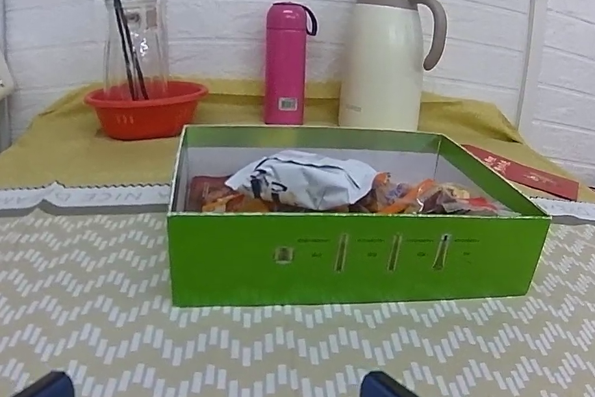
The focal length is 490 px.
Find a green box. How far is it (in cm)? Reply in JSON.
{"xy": [354, 260], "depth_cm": 30.9}
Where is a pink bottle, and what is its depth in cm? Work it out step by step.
Position in the image: (287, 62)
Edge pixels: (264, 62), (306, 64)
Apparent size = sqrt((306 - 264)^2 + (64 - 62)^2) = 42 px
Real size ≈ 6.4 cm
Depth = focal length * real size / apparent size = 490 * 6.4 / 42 = 74.7 cm
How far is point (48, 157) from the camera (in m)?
0.600
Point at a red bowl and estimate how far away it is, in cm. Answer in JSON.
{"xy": [146, 107], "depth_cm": 62.2}
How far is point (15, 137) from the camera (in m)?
0.821
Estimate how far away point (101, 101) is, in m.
0.628
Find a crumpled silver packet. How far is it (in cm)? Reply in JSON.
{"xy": [302, 179], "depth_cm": 33.3}
